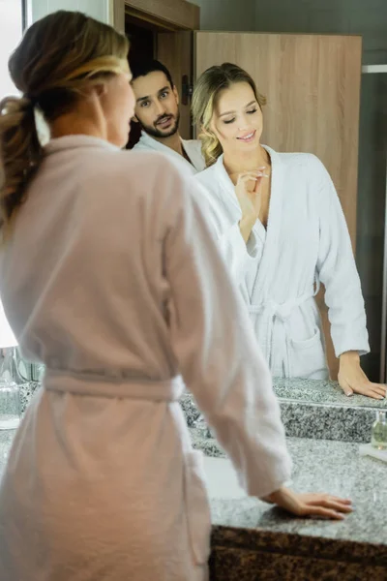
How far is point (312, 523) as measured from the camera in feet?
3.61

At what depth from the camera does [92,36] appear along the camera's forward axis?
983 mm

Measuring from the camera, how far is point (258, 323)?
1.57m

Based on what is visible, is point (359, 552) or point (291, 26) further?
point (291, 26)

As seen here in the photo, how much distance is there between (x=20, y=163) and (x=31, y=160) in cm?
2

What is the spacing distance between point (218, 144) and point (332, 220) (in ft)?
0.94

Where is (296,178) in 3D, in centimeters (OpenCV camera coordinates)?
(22, -24, 156)

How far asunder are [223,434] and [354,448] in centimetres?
61

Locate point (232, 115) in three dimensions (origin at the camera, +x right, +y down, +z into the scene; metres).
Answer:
(0.08, -0.37, 1.55)

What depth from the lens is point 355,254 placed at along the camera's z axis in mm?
1522

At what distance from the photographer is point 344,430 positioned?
157 cm

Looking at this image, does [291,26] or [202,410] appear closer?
[202,410]

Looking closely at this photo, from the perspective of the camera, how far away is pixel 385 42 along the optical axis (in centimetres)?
146

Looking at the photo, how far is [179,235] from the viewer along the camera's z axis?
92cm

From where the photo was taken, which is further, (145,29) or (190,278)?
(145,29)

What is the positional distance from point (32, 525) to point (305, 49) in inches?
40.9

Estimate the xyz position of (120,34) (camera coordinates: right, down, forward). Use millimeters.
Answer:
(-101, -353, 1024)

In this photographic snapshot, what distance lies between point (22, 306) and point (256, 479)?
41cm

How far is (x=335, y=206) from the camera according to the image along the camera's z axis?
5.01 ft

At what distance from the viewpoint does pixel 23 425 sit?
1.07 meters

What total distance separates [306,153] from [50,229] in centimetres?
73
